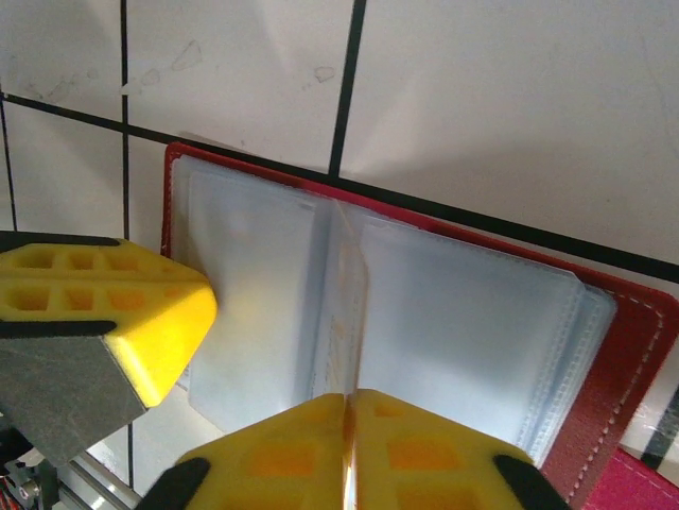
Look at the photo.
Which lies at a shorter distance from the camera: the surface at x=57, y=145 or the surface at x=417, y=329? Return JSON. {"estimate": "surface at x=417, y=329"}
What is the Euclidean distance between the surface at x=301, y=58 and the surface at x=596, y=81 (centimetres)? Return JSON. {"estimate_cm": 7.7}
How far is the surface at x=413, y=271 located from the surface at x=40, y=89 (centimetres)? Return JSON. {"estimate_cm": 19.7}
